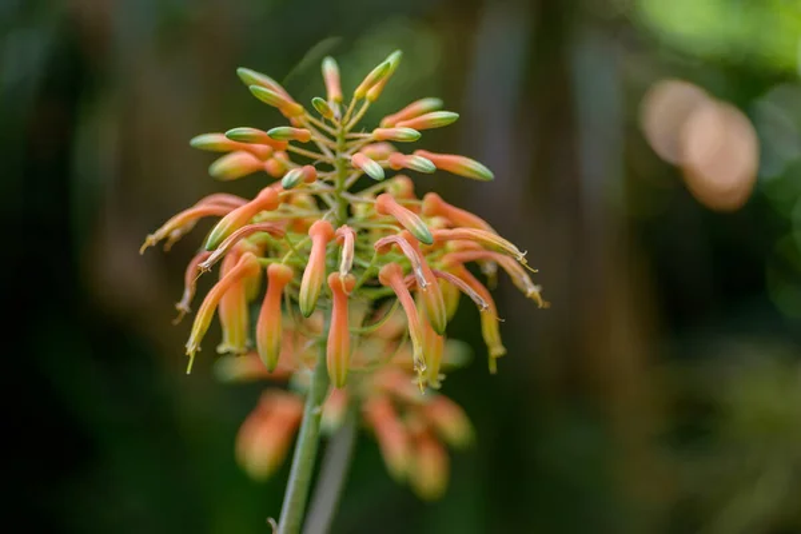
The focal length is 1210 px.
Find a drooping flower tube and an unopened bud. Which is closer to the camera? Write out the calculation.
Drooping flower tube: at (410, 310), depth ≈ 32.3 cm
Unopened bud: at (458, 164), depth ≈ 35.7 cm
Comparison: 32.3 < 35.7
Closer: drooping flower tube
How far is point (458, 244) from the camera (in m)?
0.356
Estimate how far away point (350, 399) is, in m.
0.464
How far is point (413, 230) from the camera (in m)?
0.320
